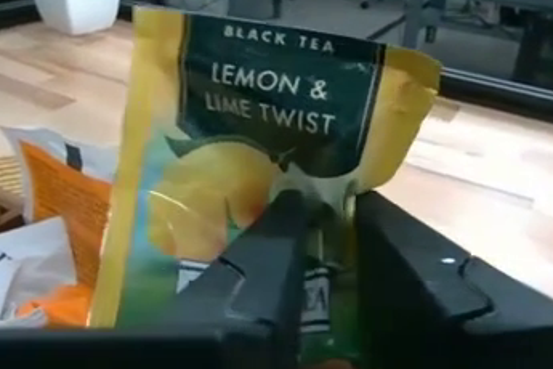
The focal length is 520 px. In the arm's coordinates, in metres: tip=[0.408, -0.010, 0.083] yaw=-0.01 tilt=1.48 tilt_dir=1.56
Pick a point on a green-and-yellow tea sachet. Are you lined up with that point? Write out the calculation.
Green-and-yellow tea sachet: pixel (276, 109)
Spot straight below the gripper: (341, 221)
Offset right in the picture ≈ -0.014 m
Offset up in the picture ≈ 0.006 m
Picture right, in the arm's axes = (cos(yaw), sin(yaw)) = (cos(-0.01), sin(-0.01)) = (1.000, -0.010)
Picture up, in the arm's axes = (-sin(yaw), cos(yaw)) = (0.010, 1.000)
Move = offset right * picture right + offset up * picture up = -0.014 * (1.000, -0.010) + 0.006 * (0.010, 1.000) = (-0.014, 0.006) m
Target = tip + move = (0.408, -0.010) + (-0.014, 0.006) = (0.394, -0.004) m
Length of the move = sqrt((-0.014)^2 + 0.006^2) = 0.015 m
Lined up (within 0.02 m)? 0.015 < 0.02, so yes
